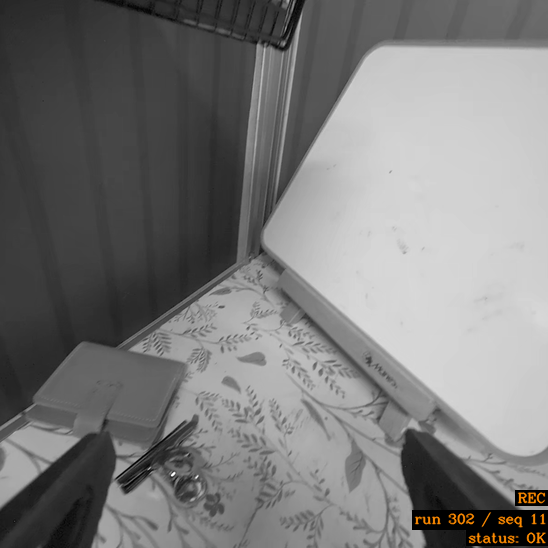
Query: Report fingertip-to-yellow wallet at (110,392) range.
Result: Roughly 0.207 meters.
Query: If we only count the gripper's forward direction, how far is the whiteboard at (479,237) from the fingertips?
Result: Roughly 0.177 meters.
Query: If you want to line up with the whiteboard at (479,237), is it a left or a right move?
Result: Right.
